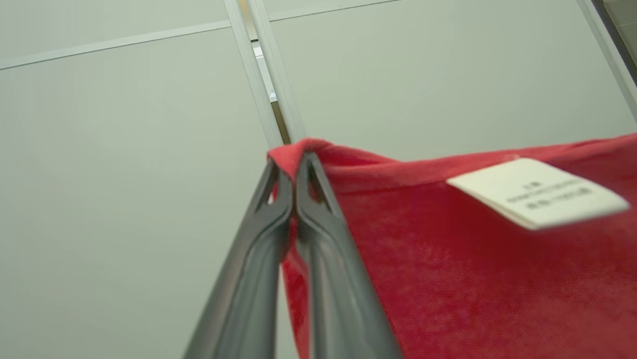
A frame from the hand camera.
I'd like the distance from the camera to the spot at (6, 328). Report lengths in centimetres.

From where the picture was taken, the spot at (6, 328) is about 52.8 cm away.

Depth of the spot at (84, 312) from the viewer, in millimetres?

The distance between the lens and the spot at (84, 312) is 569 mm.

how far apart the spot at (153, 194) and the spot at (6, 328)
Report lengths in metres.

The estimated distance from the spot at (6, 328) to the spot at (153, 194) is 0.325 m.

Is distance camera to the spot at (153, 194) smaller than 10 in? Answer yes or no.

No.

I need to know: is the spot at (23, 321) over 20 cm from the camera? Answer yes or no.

Yes.

